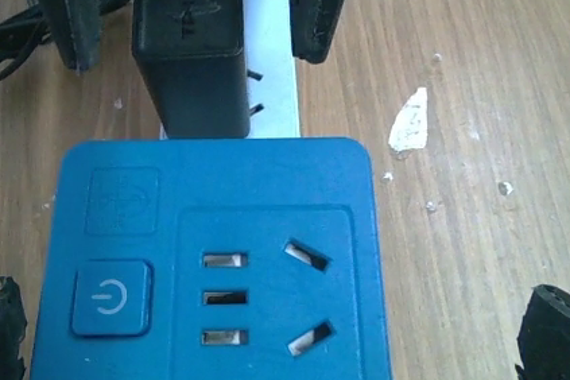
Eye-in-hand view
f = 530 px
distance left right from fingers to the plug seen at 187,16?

1.9cm to the left

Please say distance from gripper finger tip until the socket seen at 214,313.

1.3cm

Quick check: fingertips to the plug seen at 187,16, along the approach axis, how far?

5.2cm

